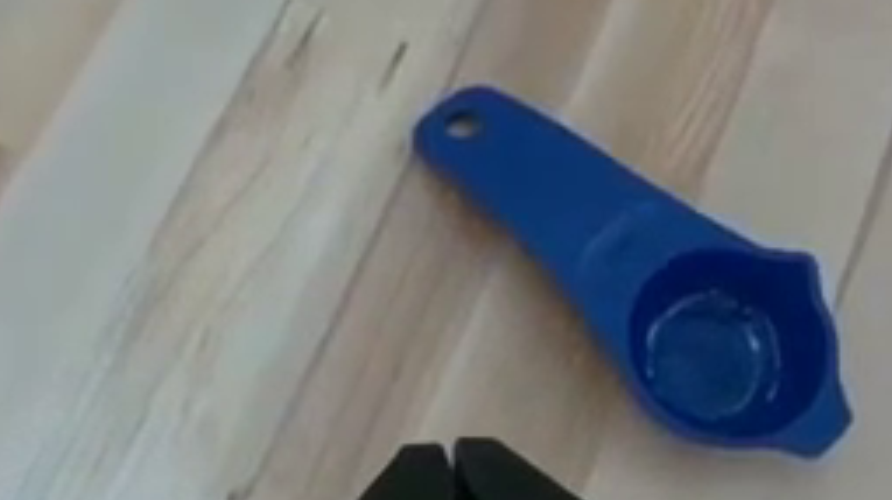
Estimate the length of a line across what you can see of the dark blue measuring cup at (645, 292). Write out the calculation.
True size ≈ 10.6 cm
Opposite edges: (469, 198), (845, 399)
Size in the image = √((845 − 469)² + (399 − 198)²) = 426 px
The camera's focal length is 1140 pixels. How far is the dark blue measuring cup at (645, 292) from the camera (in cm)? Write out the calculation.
Depth = focal length × true size ÷ size in the image = 1140 × 10.6 ÷ 426 = 28.4 cm
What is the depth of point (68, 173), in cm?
31.8
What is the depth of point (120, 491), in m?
0.288
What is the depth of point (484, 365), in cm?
30.1
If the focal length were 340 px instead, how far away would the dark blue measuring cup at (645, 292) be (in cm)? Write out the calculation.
Depth = focal length × true size ÷ size in the image = 340 × 10.6 ÷ 426 = 8.5 cm
